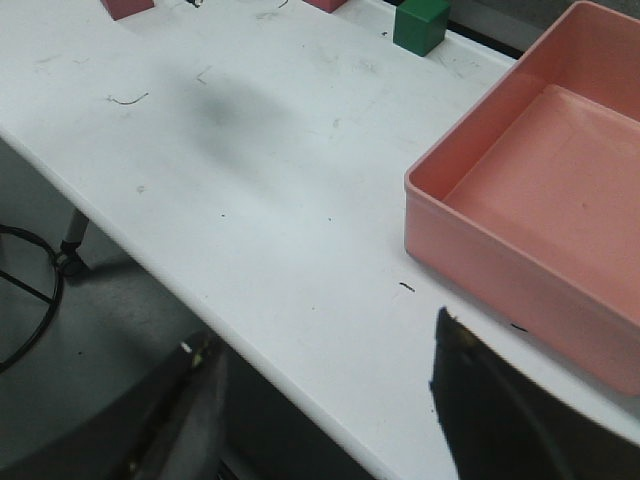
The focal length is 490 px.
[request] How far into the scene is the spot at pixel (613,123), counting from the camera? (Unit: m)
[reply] 0.54 meters
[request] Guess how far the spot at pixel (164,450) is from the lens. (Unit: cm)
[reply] 8 centimeters
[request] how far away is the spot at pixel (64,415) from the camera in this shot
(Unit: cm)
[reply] 111 centimeters
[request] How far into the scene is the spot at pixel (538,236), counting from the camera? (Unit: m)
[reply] 0.46 meters
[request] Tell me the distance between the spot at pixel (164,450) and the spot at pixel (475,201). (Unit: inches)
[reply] 18 inches
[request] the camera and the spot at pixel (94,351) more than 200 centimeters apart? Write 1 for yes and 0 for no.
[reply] 0
